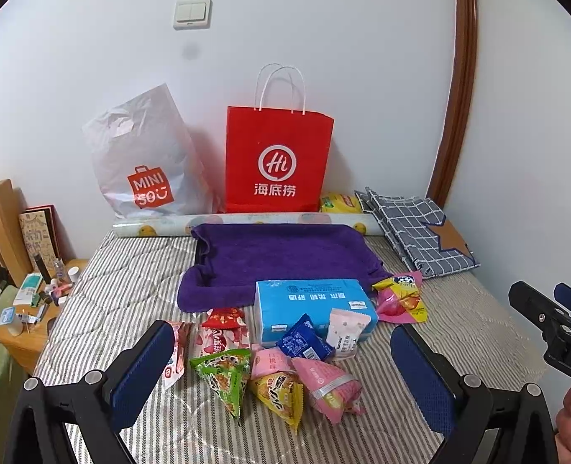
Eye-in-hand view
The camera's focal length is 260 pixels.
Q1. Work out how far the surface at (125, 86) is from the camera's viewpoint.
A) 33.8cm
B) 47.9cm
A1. B)

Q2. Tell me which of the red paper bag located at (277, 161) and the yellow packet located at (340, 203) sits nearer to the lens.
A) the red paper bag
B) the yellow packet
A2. A)

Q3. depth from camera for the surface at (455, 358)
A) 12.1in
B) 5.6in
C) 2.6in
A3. A)

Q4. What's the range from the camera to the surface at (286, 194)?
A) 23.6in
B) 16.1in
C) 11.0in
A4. A)

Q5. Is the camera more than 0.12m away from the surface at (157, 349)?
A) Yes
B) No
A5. B)

